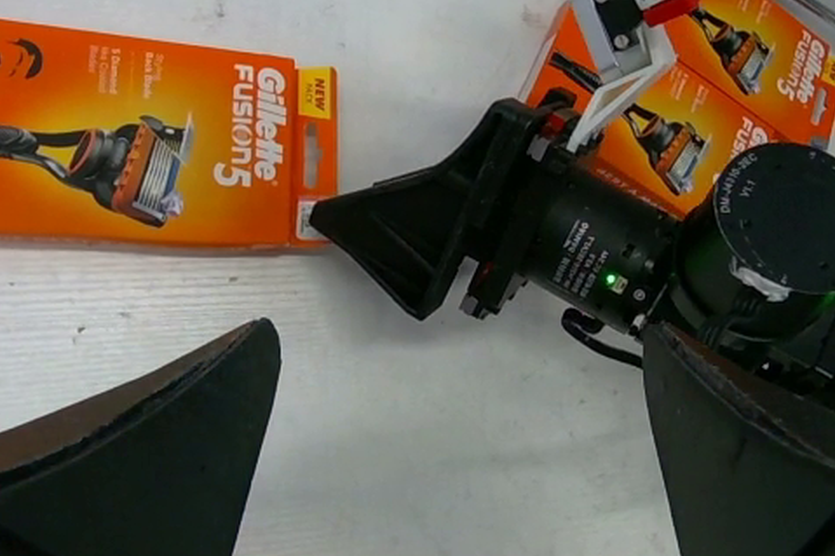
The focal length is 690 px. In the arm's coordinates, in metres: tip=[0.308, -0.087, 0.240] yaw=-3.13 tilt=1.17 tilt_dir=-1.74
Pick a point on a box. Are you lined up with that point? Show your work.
Box: at (74, 133)
Going straight down, the gripper lands at: (305, 385)
Error right in the picture: about -0.116 m
Error up in the picture: about 0.105 m
Picture right, in the arm's axes = (cos(yaw), sin(yaw)) = (cos(-3.13), sin(-3.13)) = (-1.000, -0.012)
Picture up, in the arm's axes = (-sin(yaw), cos(yaw)) = (0.012, -1.000)
Move = error right * picture right + error up * picture up = -0.116 * (-1.000, -0.012) + 0.105 * (0.012, -1.000) = (0.117, -0.104) m
New position = tip + move = (0.308, -0.087) + (0.117, -0.104) = (0.425, -0.191) m
Distance to move = sqrt(0.117^2 + (-0.104)^2) = 0.157 m
Lined up (within 0.02 m)? 0.157 >= 0.02, so no
